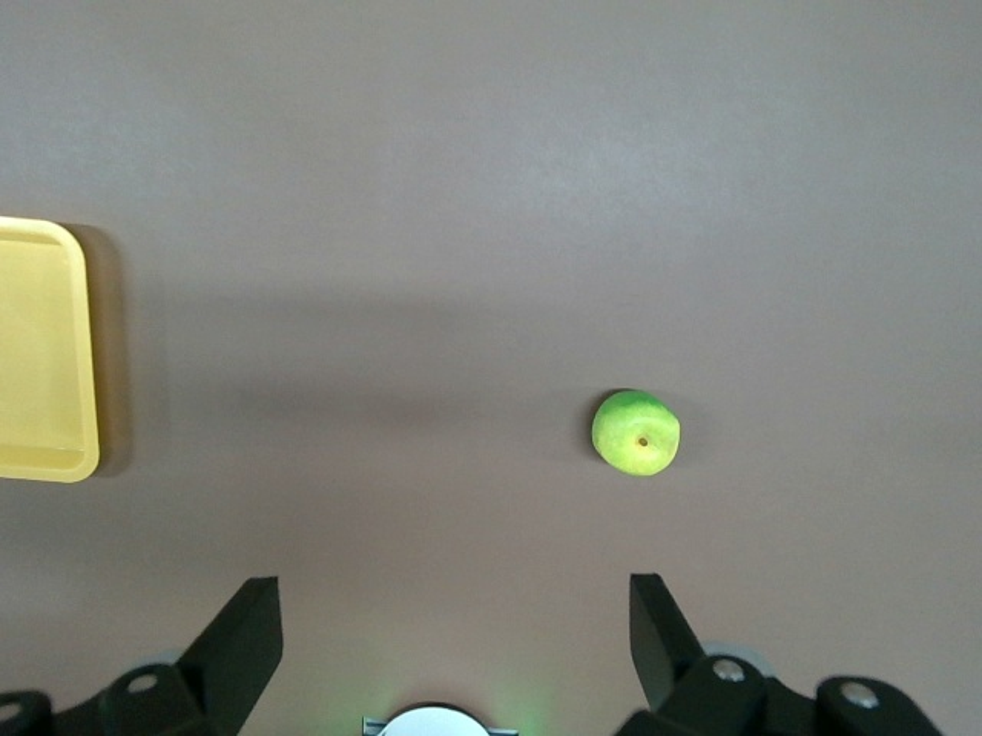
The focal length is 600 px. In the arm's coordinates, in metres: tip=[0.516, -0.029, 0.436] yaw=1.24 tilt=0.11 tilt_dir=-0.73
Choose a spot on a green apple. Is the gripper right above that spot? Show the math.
Green apple: at (635, 430)
Going straight down, the gripper lands at: (498, 334)
Gap right in the image ≈ 0.127 m
Gap up in the image ≈ -0.081 m
Image right, in the arm's axes = (cos(yaw), sin(yaw)) = (cos(1.24), sin(1.24)) = (0.325, 0.946)
Image up, in the arm's axes = (-sin(yaw), cos(yaw)) = (-0.946, 0.325)
Move = gap right · image right + gap up · image up = 0.127 · (0.325, 0.946) + (-0.081) · (-0.946, 0.325) = (0.118, 0.094) m
Target = tip + move = (0.516, -0.029) + (0.118, 0.094) = (0.634, 0.065) m
Distance to move = √(0.118² + 0.094²) = 0.151 m
Lined up (within 0.02 m)? 0.151 ≥ 0.02, so no
